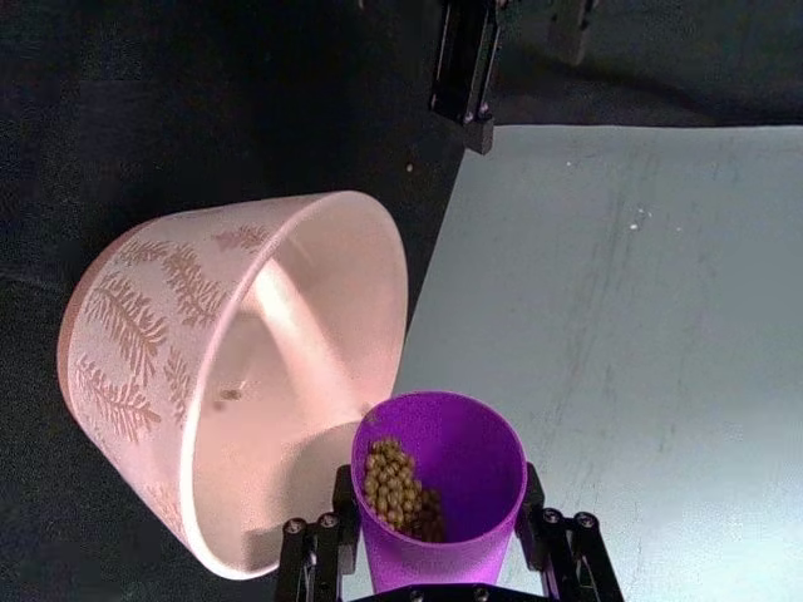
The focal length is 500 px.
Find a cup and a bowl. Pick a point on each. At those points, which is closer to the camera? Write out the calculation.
Cup: at (468, 467), depth ≈ 16.6 cm
Bowl: at (126, 326), depth ≈ 13.8 cm
Comparison: 13.8 < 16.6
Closer: bowl
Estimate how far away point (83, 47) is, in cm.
14.9
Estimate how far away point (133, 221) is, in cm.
17.8
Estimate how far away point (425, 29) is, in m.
0.362
